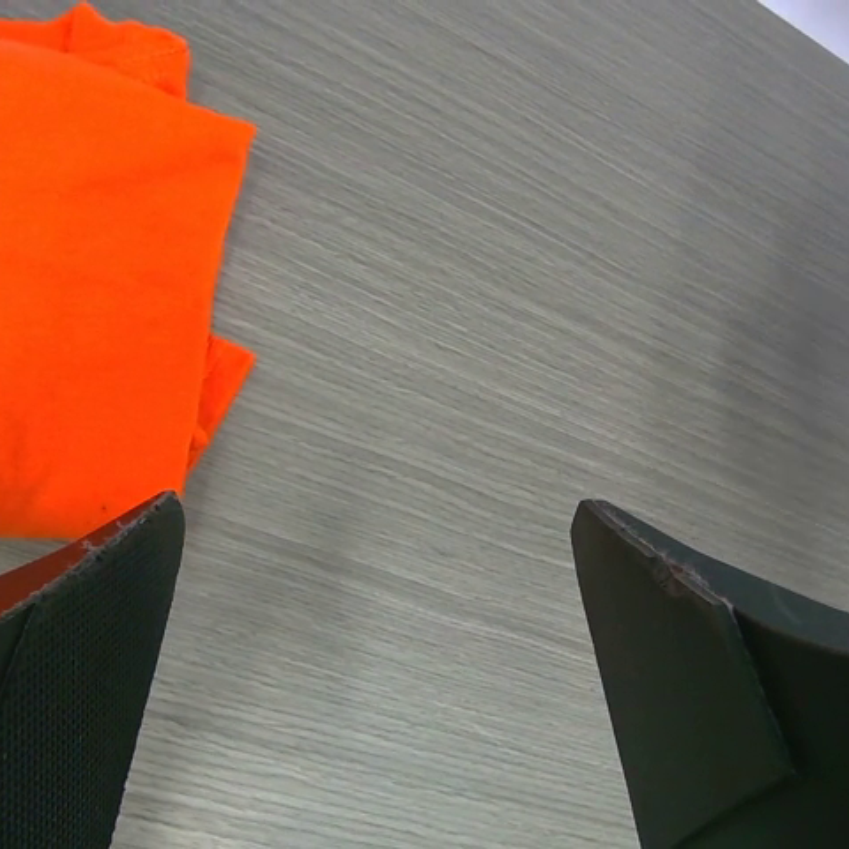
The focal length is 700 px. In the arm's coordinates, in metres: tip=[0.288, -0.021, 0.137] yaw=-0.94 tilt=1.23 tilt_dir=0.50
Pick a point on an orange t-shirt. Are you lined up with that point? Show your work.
Orange t-shirt: at (34, 190)
Where the gripper would land if lowered straight down: (267, 578)
Offset right in the picture ~ -0.094 m
Offset up in the picture ~ 0.122 m
Picture right, in the arm's axes = (cos(yaw), sin(yaw)) = (cos(-0.94), sin(-0.94)) = (0.590, -0.808)
Picture up, in the arm's axes = (-sin(yaw), cos(yaw)) = (0.808, 0.590)
Move = offset right * picture right + offset up * picture up = -0.094 * (0.590, -0.808) + 0.122 * (0.808, 0.590) = (0.043, 0.148) m
Target = tip + move = (0.288, -0.021) + (0.043, 0.148) = (0.331, 0.127) m
Length of the move = sqrt(0.043**2 + 0.148**2) = 0.154 m
Lined up (within 0.02 m)? 0.154 >= 0.02, so no
